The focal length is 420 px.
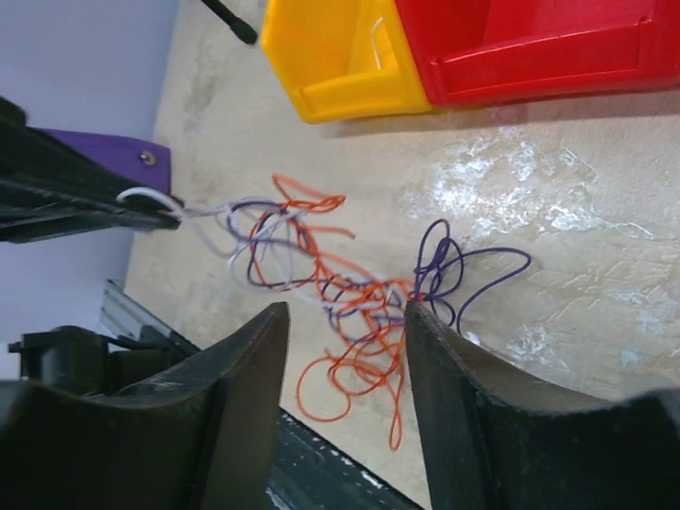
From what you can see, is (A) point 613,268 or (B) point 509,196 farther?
(B) point 509,196

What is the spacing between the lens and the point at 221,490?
2.90 inches

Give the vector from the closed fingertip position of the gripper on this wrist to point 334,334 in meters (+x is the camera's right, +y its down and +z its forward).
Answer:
(-0.010, 0.037, 0.170)

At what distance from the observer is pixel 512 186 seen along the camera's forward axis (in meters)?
0.23

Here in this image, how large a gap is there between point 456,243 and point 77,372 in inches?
14.07

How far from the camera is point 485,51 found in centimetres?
20.5

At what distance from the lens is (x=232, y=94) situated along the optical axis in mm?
479

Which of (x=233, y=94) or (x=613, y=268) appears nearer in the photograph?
(x=613, y=268)

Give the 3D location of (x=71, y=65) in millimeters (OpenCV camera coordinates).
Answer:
(-407, -288, 606)

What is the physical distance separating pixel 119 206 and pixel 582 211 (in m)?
0.21

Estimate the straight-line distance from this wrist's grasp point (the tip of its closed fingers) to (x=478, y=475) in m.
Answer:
0.09

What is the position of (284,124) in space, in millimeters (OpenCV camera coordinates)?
(-61, -131, 398)

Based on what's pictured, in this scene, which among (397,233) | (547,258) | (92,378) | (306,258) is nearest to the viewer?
(547,258)

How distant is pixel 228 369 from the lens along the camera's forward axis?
8.5cm

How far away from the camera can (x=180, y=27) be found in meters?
0.62

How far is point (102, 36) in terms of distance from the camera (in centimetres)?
62.5

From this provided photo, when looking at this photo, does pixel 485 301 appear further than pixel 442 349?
Yes

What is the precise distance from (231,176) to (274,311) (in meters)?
0.36

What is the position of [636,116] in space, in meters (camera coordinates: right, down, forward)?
(0.137, -0.069, 0.196)

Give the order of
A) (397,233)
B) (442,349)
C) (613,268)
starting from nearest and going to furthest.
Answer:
(442,349) → (613,268) → (397,233)

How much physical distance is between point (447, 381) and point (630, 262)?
15.7 cm

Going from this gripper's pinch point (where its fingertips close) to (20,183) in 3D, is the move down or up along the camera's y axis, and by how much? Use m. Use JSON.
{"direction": "up", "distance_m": 0.045}

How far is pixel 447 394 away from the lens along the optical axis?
0.270 ft

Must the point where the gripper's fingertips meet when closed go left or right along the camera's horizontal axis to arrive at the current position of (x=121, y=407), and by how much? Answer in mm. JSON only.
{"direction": "left", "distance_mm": 22}

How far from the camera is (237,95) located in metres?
0.47

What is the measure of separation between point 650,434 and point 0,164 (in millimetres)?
181

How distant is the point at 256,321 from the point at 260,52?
41.0cm
